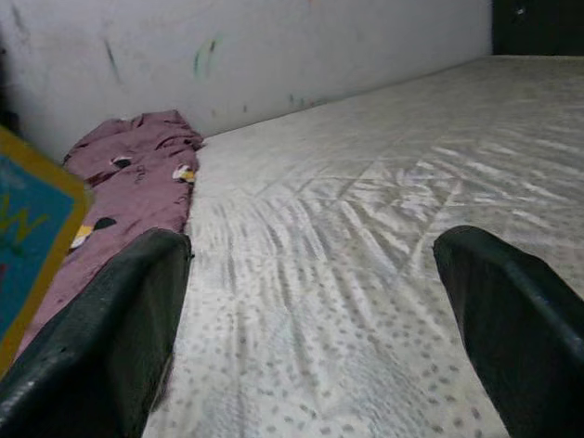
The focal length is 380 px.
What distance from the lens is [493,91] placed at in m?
1.085

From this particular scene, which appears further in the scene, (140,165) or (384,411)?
(140,165)

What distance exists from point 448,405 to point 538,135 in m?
0.643

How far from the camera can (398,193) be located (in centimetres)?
65.8

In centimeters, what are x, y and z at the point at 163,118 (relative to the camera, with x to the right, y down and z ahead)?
(-45.4, -35.7, 133.0)

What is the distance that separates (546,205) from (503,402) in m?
0.544

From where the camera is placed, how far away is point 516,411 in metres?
0.074

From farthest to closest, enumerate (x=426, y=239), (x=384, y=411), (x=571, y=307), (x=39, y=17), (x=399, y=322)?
(x=39, y=17), (x=426, y=239), (x=399, y=322), (x=384, y=411), (x=571, y=307)

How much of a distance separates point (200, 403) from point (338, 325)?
0.161 m

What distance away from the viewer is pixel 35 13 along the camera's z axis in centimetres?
119.5

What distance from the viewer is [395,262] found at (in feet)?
1.610

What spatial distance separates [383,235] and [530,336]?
1.620 ft

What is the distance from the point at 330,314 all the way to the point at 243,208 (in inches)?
14.88

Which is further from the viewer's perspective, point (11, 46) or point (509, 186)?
point (11, 46)

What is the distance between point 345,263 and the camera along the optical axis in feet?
1.689

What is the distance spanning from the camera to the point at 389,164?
2.561 ft

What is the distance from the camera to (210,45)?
4.360ft

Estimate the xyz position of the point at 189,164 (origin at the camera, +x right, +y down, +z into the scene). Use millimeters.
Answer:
(-288, -154, 1060)

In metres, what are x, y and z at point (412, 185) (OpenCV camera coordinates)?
(0.216, -0.061, 0.675)

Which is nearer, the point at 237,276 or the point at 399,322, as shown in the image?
the point at 399,322

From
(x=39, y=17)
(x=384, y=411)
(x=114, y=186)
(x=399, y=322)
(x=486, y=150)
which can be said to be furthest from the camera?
(x=39, y=17)

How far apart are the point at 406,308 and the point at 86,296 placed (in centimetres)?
39.2

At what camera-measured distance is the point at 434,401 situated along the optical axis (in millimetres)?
313
